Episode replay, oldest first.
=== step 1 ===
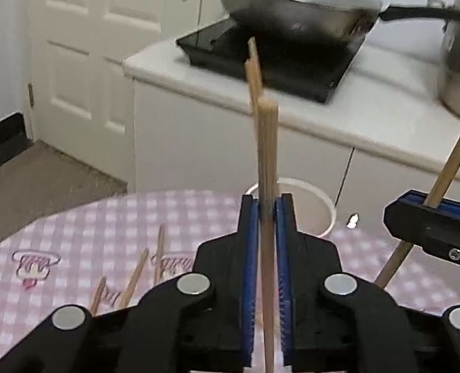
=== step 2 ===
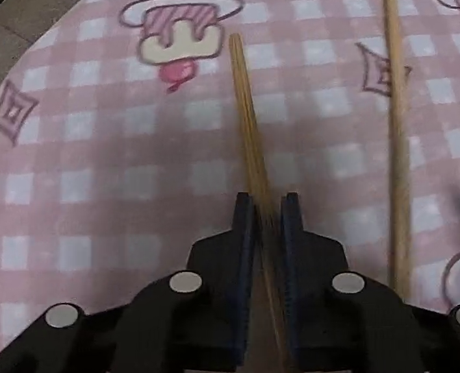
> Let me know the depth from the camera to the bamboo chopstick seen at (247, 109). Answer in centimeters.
14.5 cm
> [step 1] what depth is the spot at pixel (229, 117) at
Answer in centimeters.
60.7 cm
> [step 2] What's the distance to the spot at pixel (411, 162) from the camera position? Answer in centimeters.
13.5 cm
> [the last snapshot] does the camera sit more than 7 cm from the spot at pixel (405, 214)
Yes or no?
yes
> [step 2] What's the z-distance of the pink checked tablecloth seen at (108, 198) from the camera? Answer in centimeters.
13.5 cm
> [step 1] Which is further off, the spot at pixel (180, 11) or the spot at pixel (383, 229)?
the spot at pixel (180, 11)
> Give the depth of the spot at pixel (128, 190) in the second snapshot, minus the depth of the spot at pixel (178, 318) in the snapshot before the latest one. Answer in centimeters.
6.0 cm
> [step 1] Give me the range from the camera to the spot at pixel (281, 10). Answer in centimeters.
59.2 cm
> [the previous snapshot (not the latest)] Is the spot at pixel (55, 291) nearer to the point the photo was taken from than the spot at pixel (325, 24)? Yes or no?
yes
